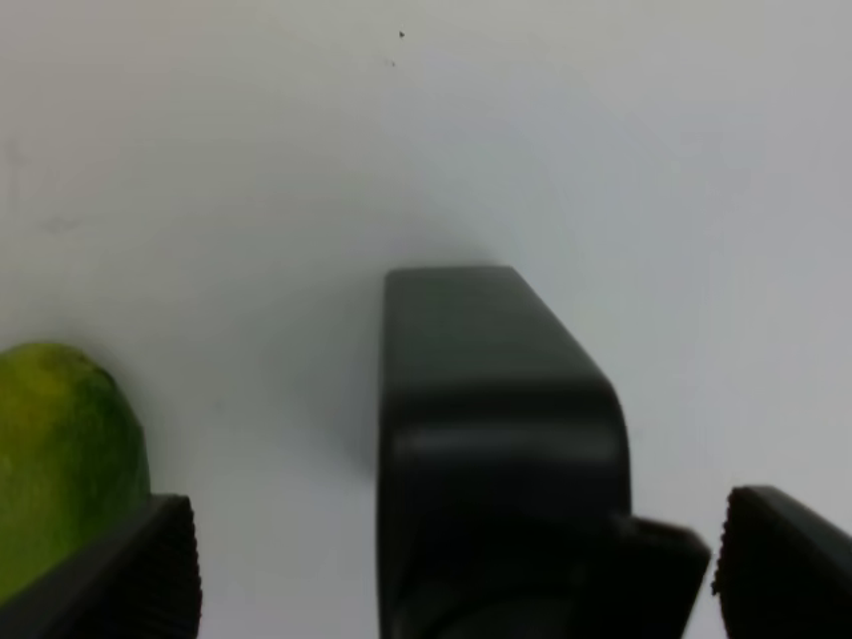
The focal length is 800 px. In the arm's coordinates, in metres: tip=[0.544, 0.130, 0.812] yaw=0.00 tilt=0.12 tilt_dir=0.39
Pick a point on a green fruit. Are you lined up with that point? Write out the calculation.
Green fruit: at (72, 439)
Where the gripper would land: (455, 521)
Error right in the picture ≈ -0.069 m
Error up in the picture ≈ -0.003 m
Picture right, in the arm's axes = (cos(yaw), sin(yaw)) = (cos(0.00), sin(0.00)) = (1.000, 0.000)
Picture up, in the arm's axes = (-sin(yaw), cos(yaw)) = (0.000, 1.000)
Move = error right × picture right + error up × picture up = -0.069 × (1.000, 0.000) + (-0.003) × (0.000, 1.000) = (-0.069, -0.003) m
New position = tip + move = (0.544, 0.130) + (-0.069, -0.003) = (0.475, 0.127) m
Length of the move = √((-0.069)² + (-0.003)²) = 0.069 m
Lined up (within 0.02 m)? 0.069 ≥ 0.02, so no
